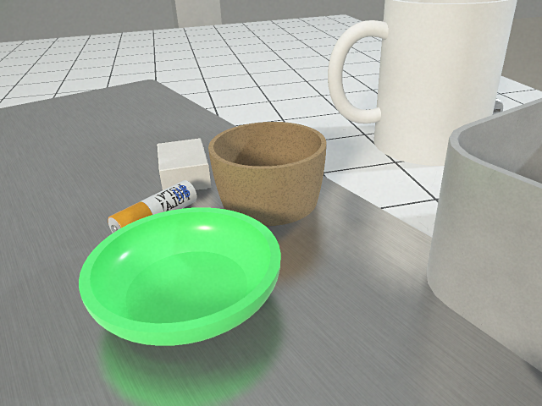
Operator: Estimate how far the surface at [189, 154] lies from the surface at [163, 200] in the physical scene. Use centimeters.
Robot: 5.0 centimeters
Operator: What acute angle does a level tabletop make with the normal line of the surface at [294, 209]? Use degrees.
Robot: 11 deg
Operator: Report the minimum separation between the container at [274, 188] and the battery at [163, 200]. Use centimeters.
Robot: 1.3 centimeters
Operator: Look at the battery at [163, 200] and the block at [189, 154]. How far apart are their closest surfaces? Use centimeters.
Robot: 0.7 centimeters
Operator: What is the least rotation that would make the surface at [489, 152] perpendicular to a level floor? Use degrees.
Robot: 0 deg
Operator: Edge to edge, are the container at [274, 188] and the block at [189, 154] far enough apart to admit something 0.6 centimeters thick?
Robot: yes
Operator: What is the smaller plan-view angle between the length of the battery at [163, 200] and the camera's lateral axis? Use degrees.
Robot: 49 deg
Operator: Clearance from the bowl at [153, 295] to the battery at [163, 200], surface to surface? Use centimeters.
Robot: 1.8 centimeters
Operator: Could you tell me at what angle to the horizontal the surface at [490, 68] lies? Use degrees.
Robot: 90 deg
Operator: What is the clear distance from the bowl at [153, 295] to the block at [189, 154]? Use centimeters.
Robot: 5.5 centimeters
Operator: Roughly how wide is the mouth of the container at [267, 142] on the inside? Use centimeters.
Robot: 5.9 centimeters
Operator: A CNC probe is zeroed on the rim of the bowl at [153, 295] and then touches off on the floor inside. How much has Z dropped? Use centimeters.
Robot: 1.6 centimeters
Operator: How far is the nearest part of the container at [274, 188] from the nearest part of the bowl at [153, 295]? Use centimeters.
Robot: 1.7 centimeters
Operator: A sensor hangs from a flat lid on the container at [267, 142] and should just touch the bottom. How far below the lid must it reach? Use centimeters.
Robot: 3.2 centimeters
